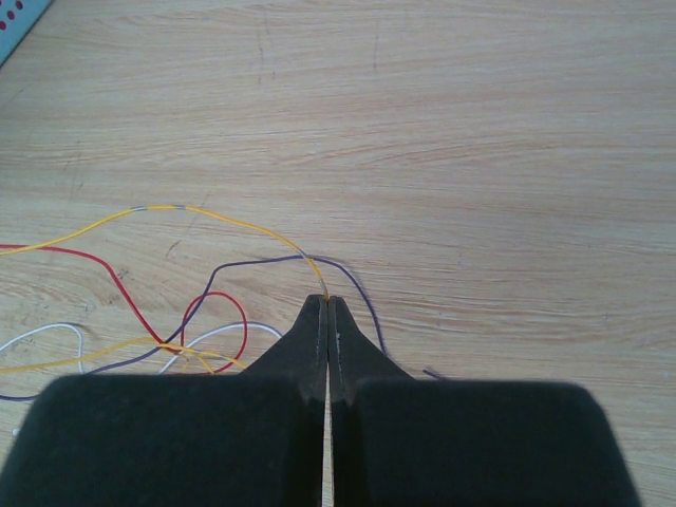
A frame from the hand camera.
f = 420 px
Q: Give the depth of point (173, 323) relative to the camera.
A: 11.4 in
Q: please estimate depth for point (385, 257)
A: 11.0 in
Q: Estimate the true distance between point (20, 394) and point (385, 257).
A: 10.8 in
Q: Can you measure point (619, 107) to point (173, 323)?
A: 13.7 in
Q: How much distance separates the camera from point (589, 265)?
A: 10.0 in
Q: depth from camera for point (468, 66)
A: 12.8 in
Q: For this image, is the camera closer to point (619, 107) or not, when compared with point (89, 110)?
A: yes
Q: Give the depth of point (20, 394) relative to the camera.
A: 11.5 in
